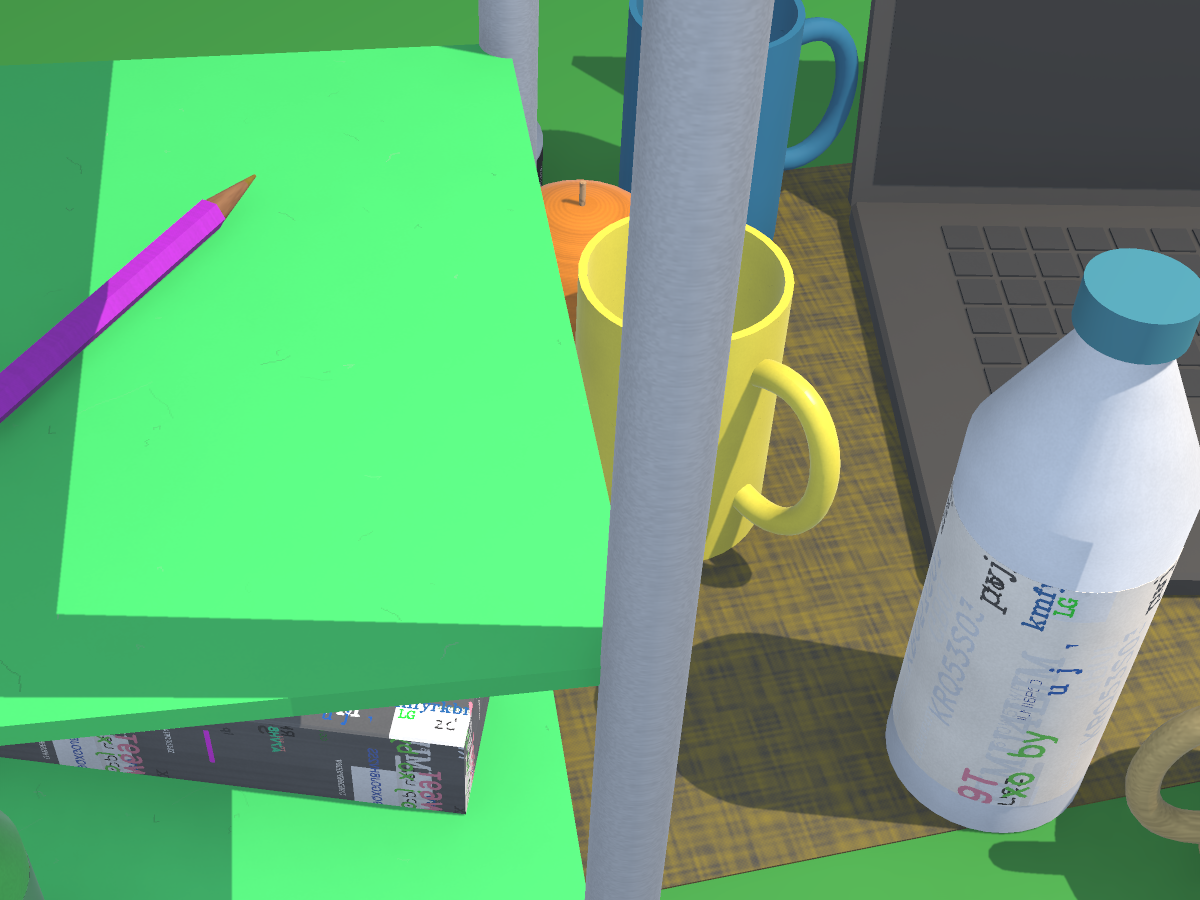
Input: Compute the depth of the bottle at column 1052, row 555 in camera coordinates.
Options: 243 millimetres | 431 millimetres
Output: 431 millimetres
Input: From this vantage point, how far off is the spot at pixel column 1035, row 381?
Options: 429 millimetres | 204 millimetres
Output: 429 millimetres
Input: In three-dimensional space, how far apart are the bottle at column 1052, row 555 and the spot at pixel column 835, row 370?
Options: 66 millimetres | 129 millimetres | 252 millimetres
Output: 252 millimetres
